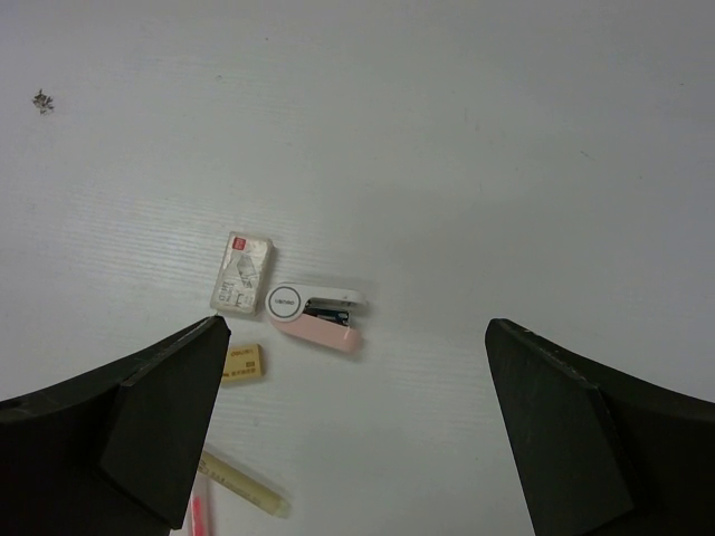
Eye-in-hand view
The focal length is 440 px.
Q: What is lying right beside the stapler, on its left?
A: A small whitish rectangular block with a red mark on one corner is to the left of the stapler.
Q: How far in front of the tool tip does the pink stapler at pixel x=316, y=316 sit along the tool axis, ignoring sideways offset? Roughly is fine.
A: 8 centimetres
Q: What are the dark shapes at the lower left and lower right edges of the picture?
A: They are the black fingers of the gripper.
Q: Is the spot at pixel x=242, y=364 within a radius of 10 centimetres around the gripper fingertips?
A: no
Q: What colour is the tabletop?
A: White or light grey
